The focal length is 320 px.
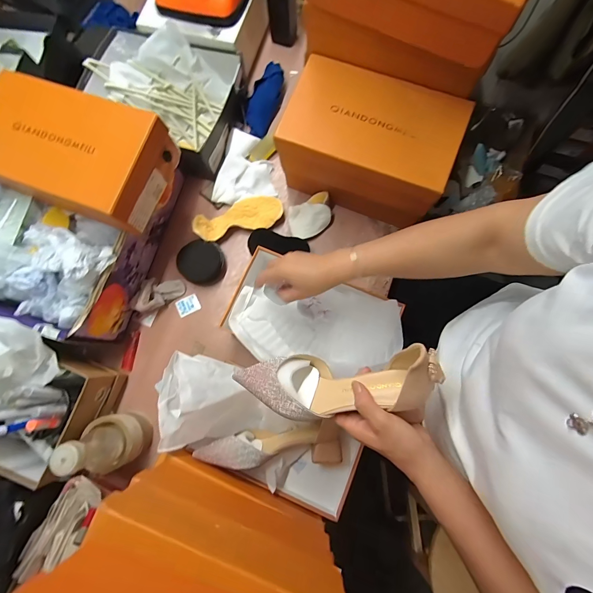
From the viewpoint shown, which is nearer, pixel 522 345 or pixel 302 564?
pixel 522 345

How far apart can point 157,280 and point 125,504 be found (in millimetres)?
421

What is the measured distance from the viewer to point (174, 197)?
0.693 m

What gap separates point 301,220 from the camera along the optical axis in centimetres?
66.8

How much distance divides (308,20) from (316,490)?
0.793m

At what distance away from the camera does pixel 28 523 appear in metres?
0.491

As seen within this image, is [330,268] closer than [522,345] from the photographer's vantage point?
No

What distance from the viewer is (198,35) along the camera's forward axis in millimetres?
669

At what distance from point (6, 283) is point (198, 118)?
1.643 feet

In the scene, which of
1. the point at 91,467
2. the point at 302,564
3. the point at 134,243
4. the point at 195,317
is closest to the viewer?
the point at 302,564

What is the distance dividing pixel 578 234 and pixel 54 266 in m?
0.661

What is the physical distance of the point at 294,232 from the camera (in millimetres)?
676

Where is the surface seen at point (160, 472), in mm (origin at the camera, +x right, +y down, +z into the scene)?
(-198, 257, 466)

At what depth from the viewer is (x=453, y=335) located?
1.488 ft

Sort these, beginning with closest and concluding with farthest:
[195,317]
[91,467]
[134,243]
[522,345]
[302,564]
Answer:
[522,345] < [302,564] < [91,467] < [134,243] < [195,317]

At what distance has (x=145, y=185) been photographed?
1.701 feet

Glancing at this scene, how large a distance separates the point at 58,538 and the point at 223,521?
35.2cm

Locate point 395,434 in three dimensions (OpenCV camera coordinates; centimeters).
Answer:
(10.8, 15.0, 34.7)

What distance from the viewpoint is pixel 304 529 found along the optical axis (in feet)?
1.546

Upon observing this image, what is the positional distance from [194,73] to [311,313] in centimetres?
59.5

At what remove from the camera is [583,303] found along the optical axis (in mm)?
231

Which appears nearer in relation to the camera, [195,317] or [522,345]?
[522,345]

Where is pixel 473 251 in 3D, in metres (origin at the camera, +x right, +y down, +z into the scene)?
(0.214, -0.055, 0.388)
